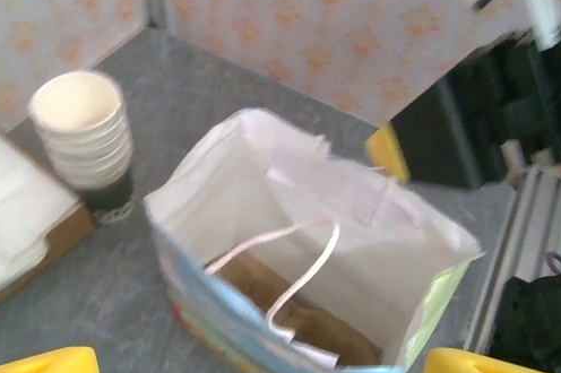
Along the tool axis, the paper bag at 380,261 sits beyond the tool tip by 25 centimeters.
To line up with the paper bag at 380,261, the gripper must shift right.
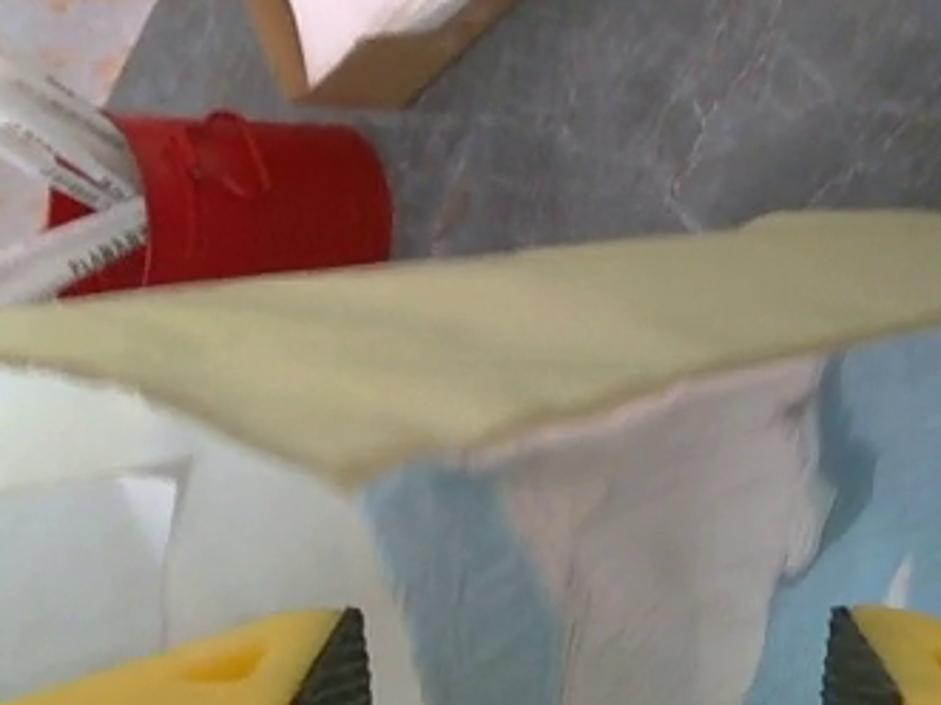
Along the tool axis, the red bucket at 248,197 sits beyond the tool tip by 34 centimeters.
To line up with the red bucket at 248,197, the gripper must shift left.
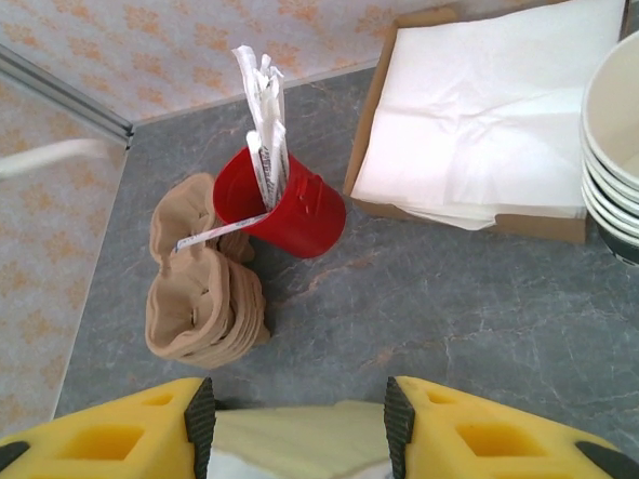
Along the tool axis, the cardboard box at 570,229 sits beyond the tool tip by 22 centimeters.
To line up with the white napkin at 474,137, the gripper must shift right.
